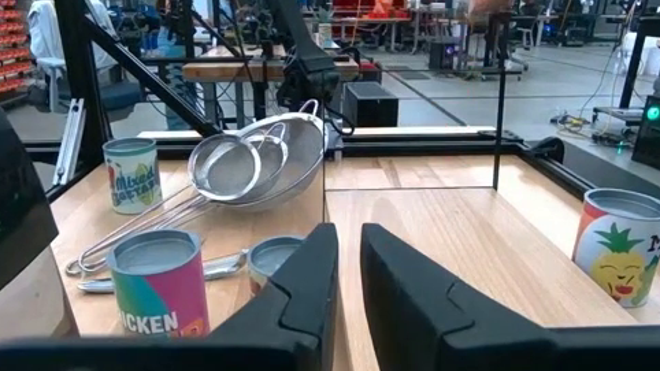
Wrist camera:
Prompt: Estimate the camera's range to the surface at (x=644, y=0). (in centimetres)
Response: approximately 379.5 centimetres

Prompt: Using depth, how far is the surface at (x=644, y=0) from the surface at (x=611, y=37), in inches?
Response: approximately 44.1 inches

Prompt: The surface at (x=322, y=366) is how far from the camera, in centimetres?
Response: approximately 6.2 centimetres

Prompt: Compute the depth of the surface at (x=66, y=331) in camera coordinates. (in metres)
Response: approximately 0.155 metres

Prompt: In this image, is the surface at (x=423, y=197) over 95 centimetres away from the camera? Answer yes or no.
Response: no

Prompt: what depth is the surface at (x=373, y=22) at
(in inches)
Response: approximately 187.5 inches

